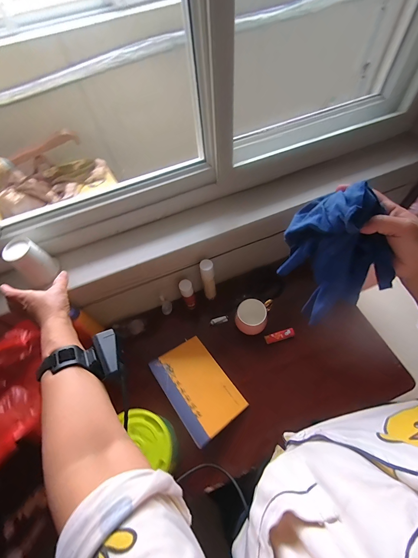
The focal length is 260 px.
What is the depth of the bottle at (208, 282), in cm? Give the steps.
Opposite edges: (205, 259), (209, 300)
Actual size ≈ 10.7 cm
Size in pixels = √((209 - 205)² + (300 - 259)²) = 41 px
Distance from the camera = focal length · actual size / size in pixels = 260 · 10.7 / 41 = 67.9 cm
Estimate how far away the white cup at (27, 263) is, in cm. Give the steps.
Opposite edges: (6, 244), (53, 281)
Actual size ≈ 12.5 cm
Size in pixels = √((53 - 6)² + (281 - 244)²) = 60 px
Distance from the camera = focal length · actual size / size in pixels = 260 · 12.5 / 60 = 54.2 cm
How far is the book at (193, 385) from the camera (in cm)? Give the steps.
Opposite edges: (165, 353), (223, 429)
Actual size ≈ 22.5 cm
Size in pixels = √((223 - 165)² + (429 - 353)²) = 96 px
Distance from the camera = focal length · actual size / size in pixels = 260 · 22.5 / 96 = 60.9 cm
